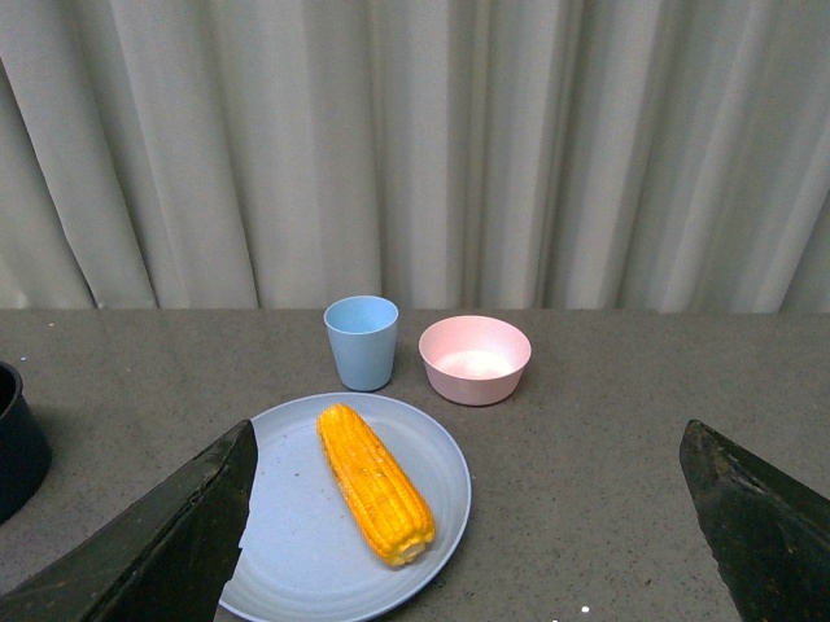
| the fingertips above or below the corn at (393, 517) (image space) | above |
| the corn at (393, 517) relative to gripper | left by 0.024 meters, down by 0.233 meters, forward by 0.166 meters |
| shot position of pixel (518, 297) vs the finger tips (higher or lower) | higher |
